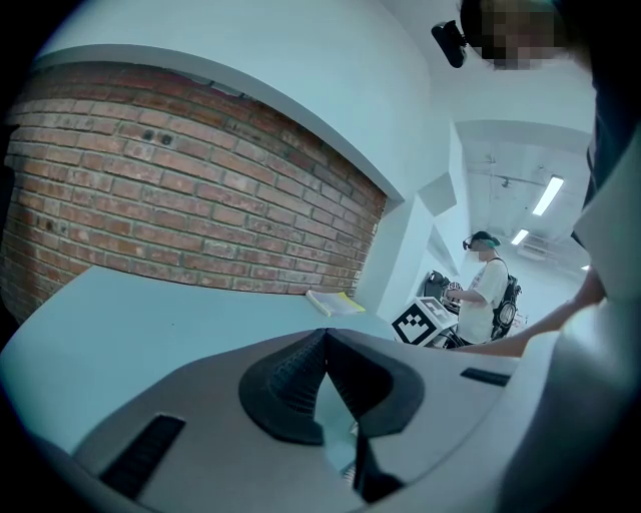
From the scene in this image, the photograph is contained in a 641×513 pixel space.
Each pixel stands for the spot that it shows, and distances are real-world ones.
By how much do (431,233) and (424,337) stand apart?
1530mm

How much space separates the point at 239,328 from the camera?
358mm

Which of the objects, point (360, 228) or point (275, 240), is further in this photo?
point (360, 228)

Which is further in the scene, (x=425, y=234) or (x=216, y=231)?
(x=425, y=234)

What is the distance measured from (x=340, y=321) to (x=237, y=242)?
49.1 cm

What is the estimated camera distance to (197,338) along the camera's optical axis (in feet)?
0.857

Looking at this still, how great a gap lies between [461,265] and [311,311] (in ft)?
13.786

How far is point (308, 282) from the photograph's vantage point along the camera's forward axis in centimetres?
72.6

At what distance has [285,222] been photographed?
1.902 feet

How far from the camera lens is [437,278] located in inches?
70.60

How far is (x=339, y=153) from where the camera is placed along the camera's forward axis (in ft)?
2.044

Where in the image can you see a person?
[486,292]

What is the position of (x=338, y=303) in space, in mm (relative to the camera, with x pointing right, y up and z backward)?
(75, -237, -726)

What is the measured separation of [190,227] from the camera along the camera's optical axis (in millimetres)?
390

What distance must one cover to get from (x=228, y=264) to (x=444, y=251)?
245.1cm

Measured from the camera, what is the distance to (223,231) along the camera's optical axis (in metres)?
0.457

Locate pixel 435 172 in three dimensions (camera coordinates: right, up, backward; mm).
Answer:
(621, 457, -664)

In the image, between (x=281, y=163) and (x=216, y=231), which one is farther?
(x=281, y=163)
